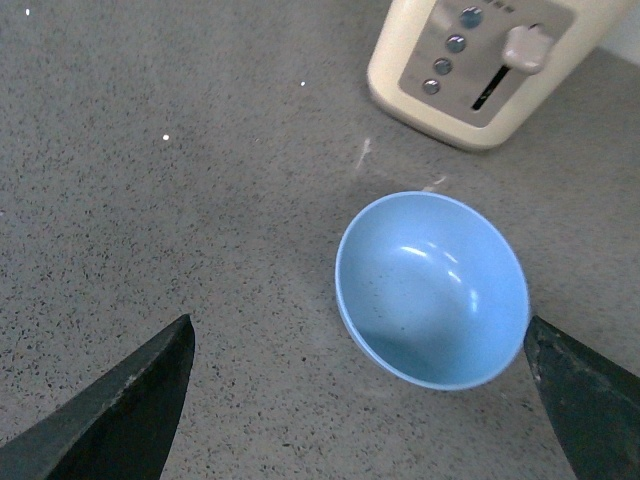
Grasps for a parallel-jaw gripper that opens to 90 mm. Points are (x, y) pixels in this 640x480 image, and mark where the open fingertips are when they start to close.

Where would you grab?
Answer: [[418, 295], [489, 387]]

